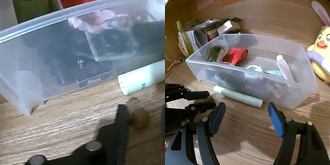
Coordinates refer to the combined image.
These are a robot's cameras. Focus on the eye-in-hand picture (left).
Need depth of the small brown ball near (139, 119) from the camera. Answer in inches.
5 inches
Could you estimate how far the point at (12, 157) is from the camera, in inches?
5 inches
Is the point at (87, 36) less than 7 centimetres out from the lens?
no
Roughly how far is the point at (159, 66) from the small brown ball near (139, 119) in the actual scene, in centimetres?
4 centimetres
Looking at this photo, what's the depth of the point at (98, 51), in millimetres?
113 millimetres
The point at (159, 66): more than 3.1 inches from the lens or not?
yes
